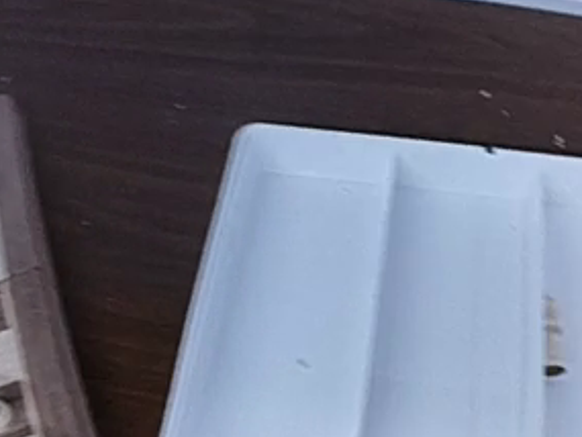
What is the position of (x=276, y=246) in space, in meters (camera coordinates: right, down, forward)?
(-0.008, 0.015, 0.379)

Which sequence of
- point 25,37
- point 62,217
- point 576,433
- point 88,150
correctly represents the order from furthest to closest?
1. point 25,37
2. point 88,150
3. point 62,217
4. point 576,433

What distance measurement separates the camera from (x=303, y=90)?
446 millimetres

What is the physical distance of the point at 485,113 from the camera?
16.79 inches

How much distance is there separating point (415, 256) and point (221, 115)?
0.516 feet

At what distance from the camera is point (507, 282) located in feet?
1.169

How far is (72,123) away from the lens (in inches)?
17.50

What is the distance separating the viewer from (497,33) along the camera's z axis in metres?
0.466

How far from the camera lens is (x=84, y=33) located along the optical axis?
493 millimetres

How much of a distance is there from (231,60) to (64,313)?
205 millimetres

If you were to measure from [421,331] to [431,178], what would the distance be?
89 millimetres

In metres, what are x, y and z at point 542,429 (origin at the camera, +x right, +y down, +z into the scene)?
(0.119, 0.104, 0.309)

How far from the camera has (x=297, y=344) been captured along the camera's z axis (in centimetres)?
34.8

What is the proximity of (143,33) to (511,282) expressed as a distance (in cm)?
31.2

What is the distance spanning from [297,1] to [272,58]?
64mm

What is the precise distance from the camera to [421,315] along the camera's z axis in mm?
350

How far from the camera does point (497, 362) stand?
33.3 cm

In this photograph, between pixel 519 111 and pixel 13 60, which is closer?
pixel 519 111

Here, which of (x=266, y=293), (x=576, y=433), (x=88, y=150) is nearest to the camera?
(x=576, y=433)

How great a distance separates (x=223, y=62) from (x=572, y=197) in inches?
9.68

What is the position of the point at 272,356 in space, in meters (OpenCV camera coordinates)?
(-0.010, 0.069, 0.345)

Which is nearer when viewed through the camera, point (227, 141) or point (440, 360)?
point (440, 360)

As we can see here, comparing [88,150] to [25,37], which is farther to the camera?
[25,37]
